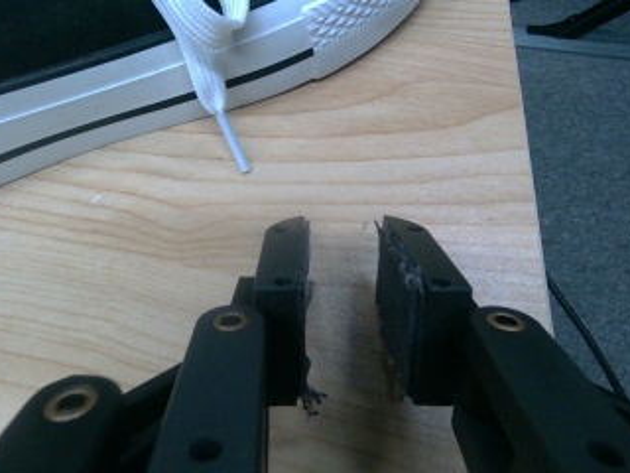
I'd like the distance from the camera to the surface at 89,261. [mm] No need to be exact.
117 mm
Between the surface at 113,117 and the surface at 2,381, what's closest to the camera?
The surface at 2,381
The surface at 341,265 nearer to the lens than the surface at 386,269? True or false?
False
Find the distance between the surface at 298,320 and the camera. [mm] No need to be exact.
74 mm
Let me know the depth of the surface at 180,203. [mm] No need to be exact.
127 mm
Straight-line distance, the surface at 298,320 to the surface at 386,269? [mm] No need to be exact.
24 mm
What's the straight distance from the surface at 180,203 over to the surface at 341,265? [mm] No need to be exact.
52 mm
